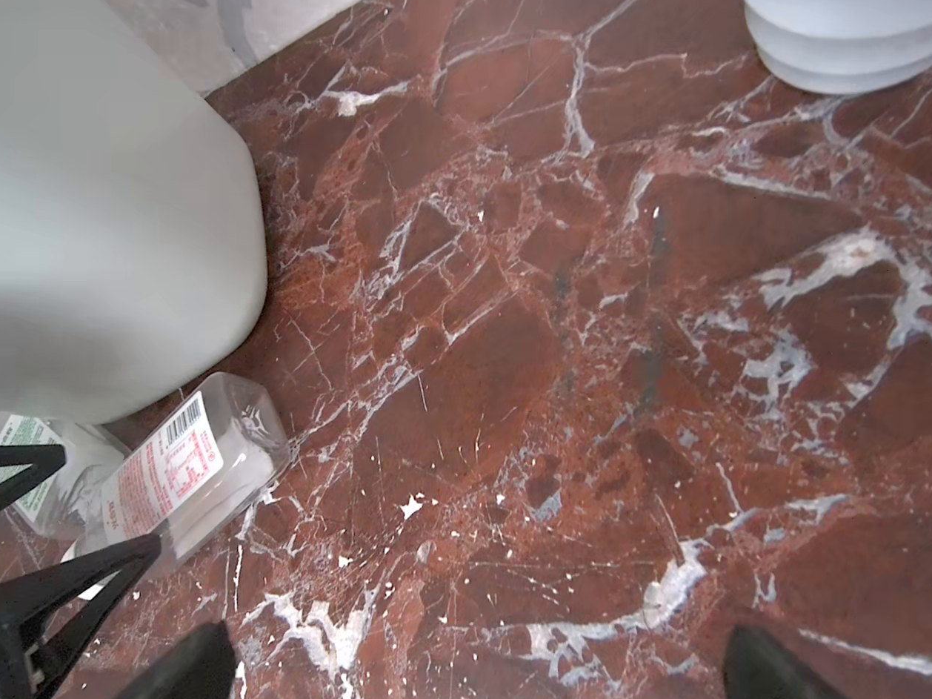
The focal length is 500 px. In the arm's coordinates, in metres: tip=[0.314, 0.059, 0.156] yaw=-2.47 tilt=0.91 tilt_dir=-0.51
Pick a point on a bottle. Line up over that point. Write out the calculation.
Bottle: at (210, 460)
Spot straight below the gripper: (614, 595)
Offset right in the picture ≈ -0.204 m
Offset up in the picture ≈ 0.064 m
Picture right, in the arm's axes = (cos(yaw), sin(yaw)) = (cos(-2.47), sin(-2.47)) = (-0.783, -0.622)
Picture up, in the arm's axes = (-sin(yaw), cos(yaw)) = (0.622, -0.783)
Move = offset right · picture right + offset up · picture up = -0.204 · (-0.783, -0.622) + 0.064 · (0.622, -0.783) = (0.200, 0.077) m
Target = tip + move = (0.314, 0.059) + (0.200, 0.077) = (0.514, 0.136) m
Length of the move = √(0.200² + 0.077²) = 0.214 m
Lined up already (within 0.02 m)? 0.214 ≥ 0.02, so no
